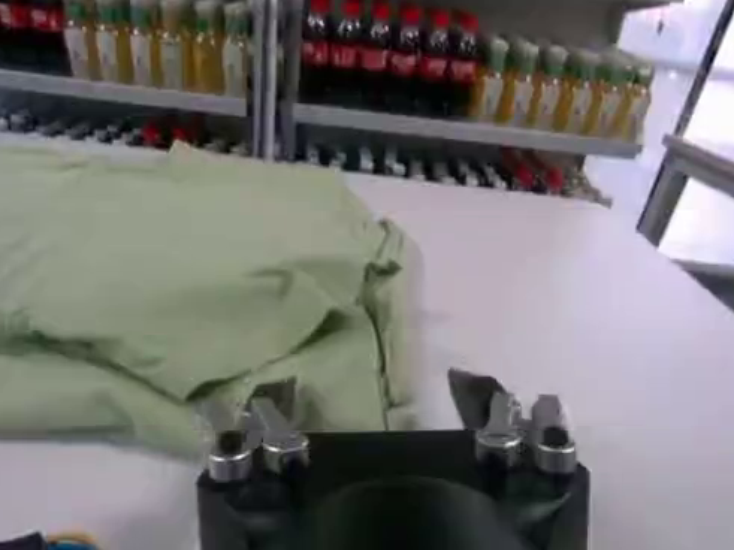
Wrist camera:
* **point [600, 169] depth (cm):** 170.1
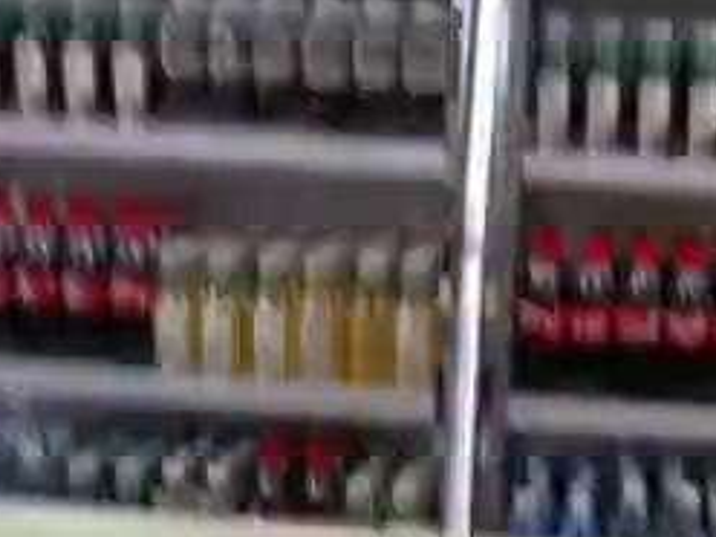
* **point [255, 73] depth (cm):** 100.4
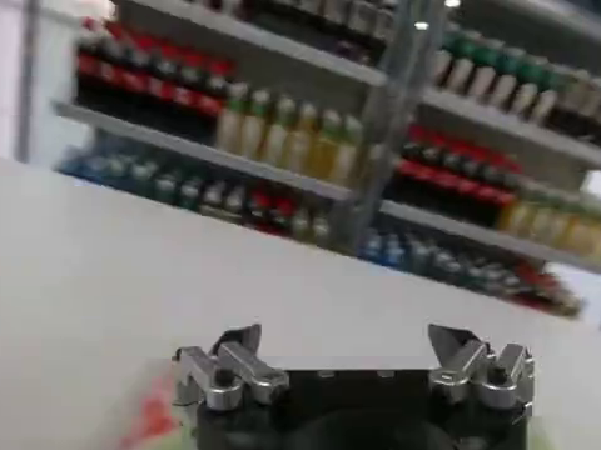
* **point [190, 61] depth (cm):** 120.7
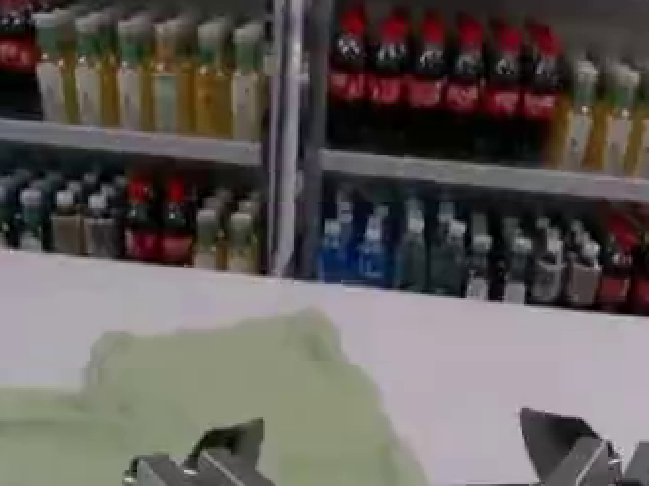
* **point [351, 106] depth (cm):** 124.0
